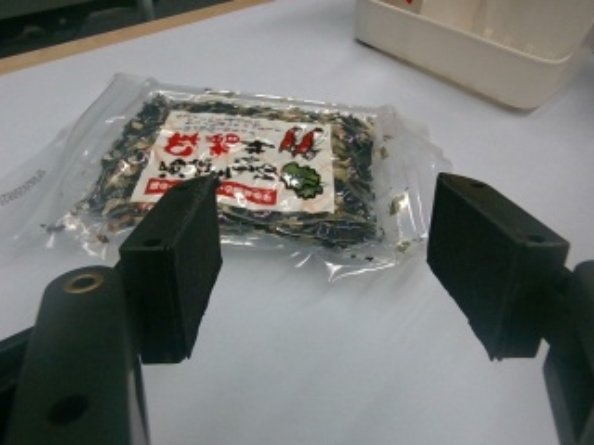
Does the spot at (307,236) lie farther from the camera than the spot at (78,123)? Yes or no?
No.
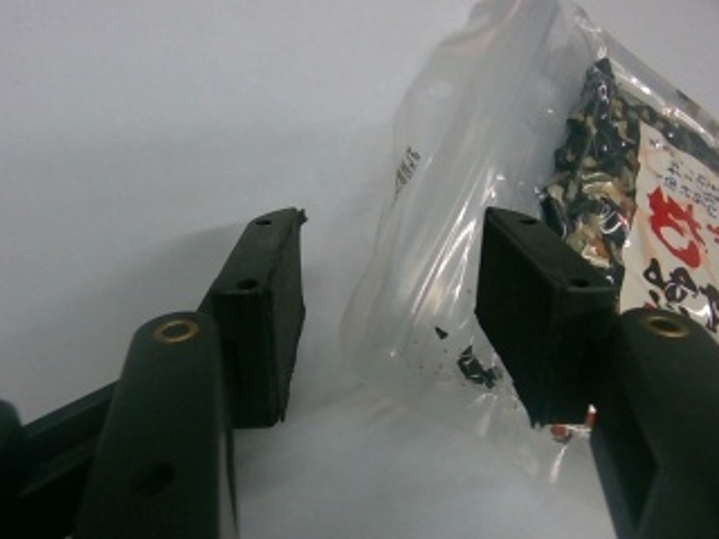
Does the spot at (663,66) lie farther from the camera than the spot at (48,376)? Yes or no?
Yes.
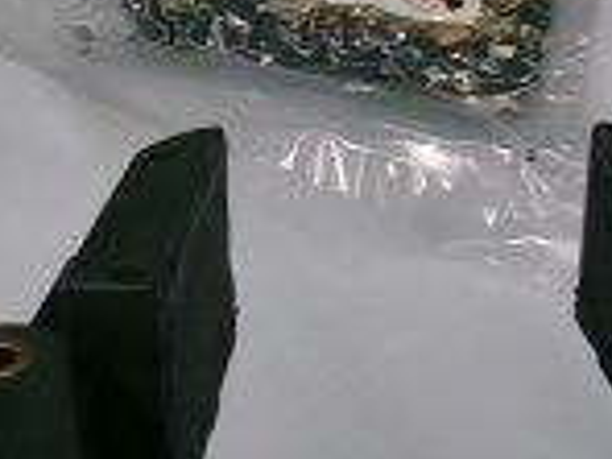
Does the spot at (250,411) lie farther from the camera than the spot at (88,2)? Yes or no?
No.
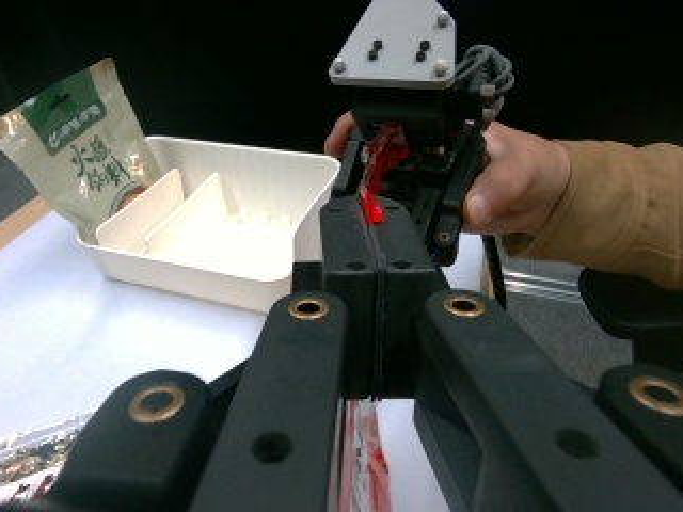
Does the spot at (521,201) lie farther from the camera than the spot at (276,94)? Yes or no?
No.
